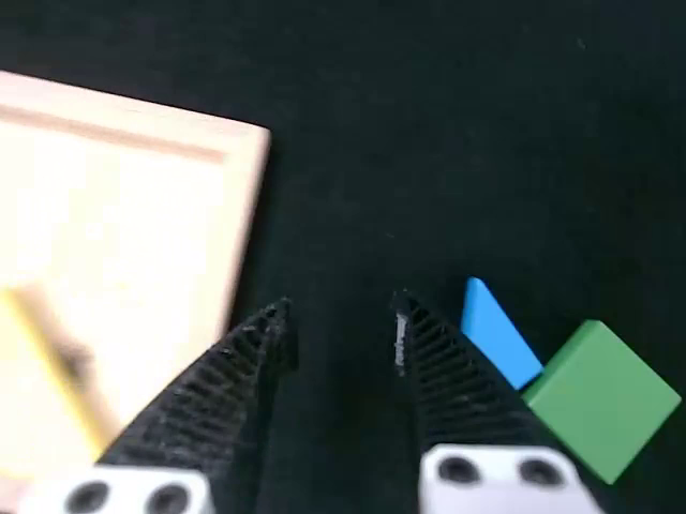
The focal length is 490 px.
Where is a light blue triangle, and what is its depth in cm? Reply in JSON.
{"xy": [495, 335], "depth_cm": 14.9}
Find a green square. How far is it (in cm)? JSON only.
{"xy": [600, 399], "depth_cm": 14.8}
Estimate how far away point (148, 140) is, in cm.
15.5
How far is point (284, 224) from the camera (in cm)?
15.7
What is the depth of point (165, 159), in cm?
15.6
